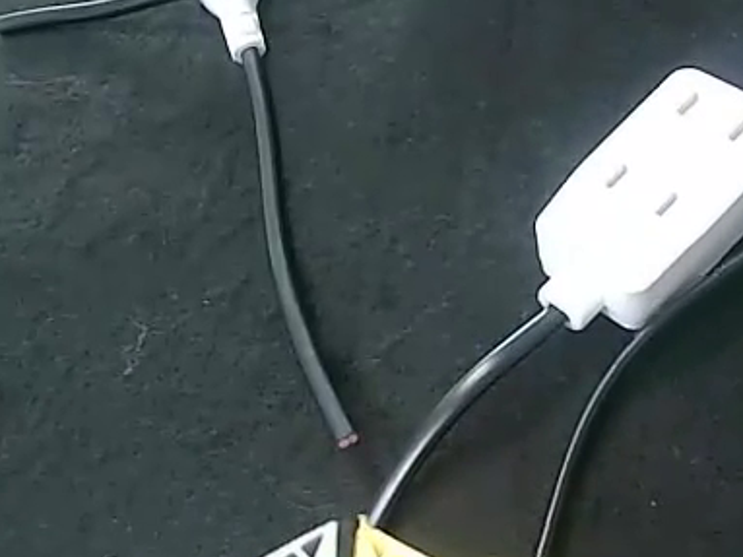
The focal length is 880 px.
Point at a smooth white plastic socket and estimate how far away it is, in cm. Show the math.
Pixel: (697, 162)
Edges: (602, 145), (719, 258)
Span in the image = √((719 − 602)² + (258 − 145)²) = 163 px
Physical span ≈ 3.1 cm
Distance from the camera = focal length × physical span / span in the image = 880 × 3.1 / 163 = 16.7 cm
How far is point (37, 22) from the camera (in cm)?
26.3
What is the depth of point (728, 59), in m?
0.198
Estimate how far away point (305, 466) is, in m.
0.185
